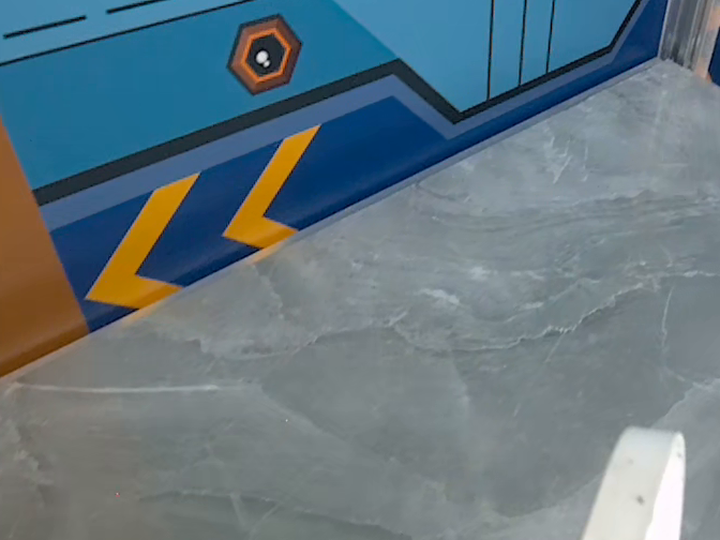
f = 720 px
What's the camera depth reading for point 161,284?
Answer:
approx. 0.505 m
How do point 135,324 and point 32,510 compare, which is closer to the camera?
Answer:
point 32,510
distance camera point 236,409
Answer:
approx. 0.415 m
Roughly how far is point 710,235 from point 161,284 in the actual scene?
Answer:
approx. 0.372 m
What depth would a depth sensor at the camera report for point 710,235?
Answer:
approx. 0.482 m
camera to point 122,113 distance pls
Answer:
approx. 0.432 m
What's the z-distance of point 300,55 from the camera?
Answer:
approx. 0.473 m
